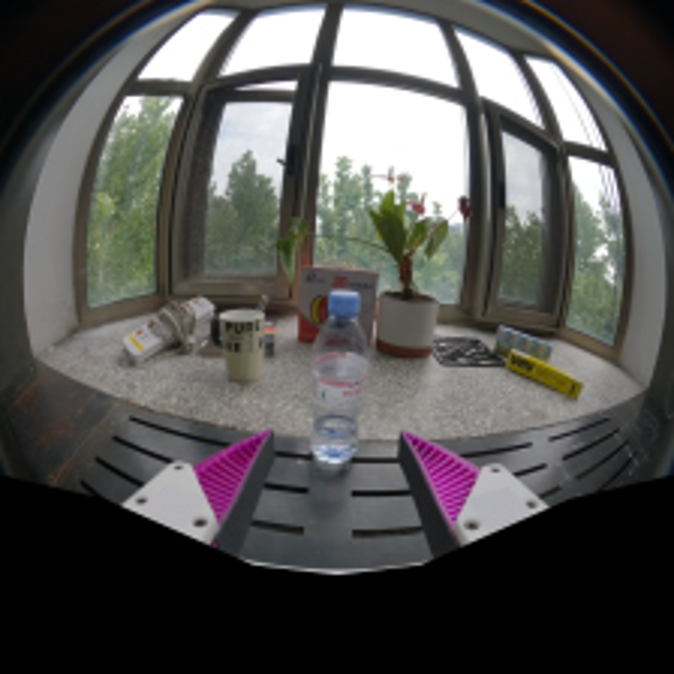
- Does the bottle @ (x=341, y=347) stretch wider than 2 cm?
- yes
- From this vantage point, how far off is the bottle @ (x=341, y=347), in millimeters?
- 263 mm
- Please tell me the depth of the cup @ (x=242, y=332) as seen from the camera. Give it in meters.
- 0.463 m
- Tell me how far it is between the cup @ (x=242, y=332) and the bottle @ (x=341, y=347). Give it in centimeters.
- 26.9 cm
